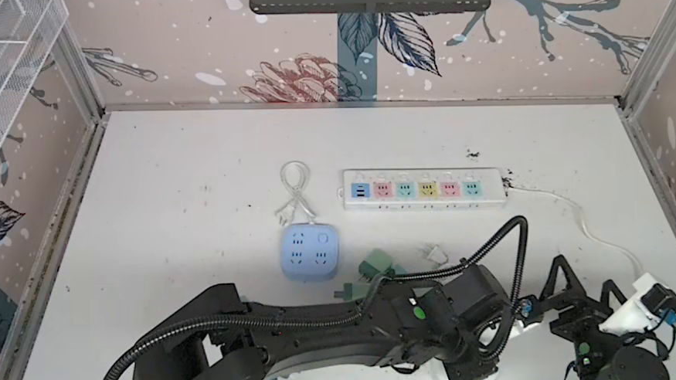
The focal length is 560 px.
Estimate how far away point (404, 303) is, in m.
0.617
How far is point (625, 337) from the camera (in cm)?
67.1
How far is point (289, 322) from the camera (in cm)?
51.2
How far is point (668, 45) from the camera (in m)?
1.129
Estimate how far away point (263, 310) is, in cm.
50.7
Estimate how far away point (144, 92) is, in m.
1.247
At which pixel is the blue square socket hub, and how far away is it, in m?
(309, 250), 0.975 m
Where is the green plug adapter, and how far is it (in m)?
(378, 261), 0.979 m
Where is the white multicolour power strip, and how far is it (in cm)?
(362, 188), 106.3 cm
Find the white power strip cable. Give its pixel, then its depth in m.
(598, 241), 1.010 m
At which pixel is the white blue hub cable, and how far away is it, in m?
(294, 174), 1.113 m
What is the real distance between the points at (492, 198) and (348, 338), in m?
0.583
